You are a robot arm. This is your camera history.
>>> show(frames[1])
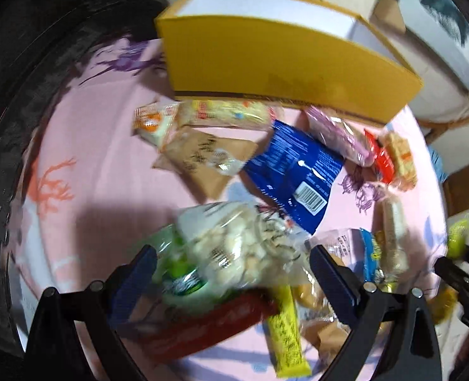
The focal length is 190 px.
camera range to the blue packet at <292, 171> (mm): 159
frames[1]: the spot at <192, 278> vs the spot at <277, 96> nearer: spot at <192, 278>
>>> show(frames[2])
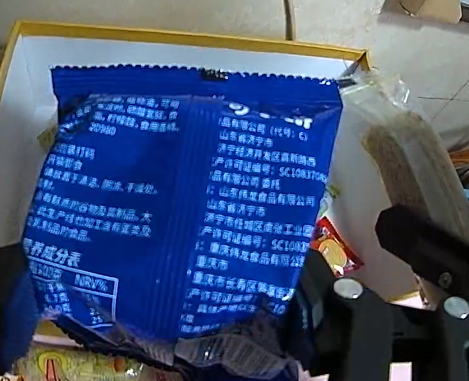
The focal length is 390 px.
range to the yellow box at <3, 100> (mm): 236
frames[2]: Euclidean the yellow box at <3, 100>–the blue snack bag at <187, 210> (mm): 221
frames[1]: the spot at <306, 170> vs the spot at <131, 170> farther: spot at <131, 170>
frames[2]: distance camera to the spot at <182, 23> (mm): 406
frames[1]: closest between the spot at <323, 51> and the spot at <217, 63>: spot at <323, 51>
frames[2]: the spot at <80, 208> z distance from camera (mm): 89
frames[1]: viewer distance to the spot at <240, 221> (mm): 140
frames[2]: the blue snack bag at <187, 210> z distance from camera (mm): 90
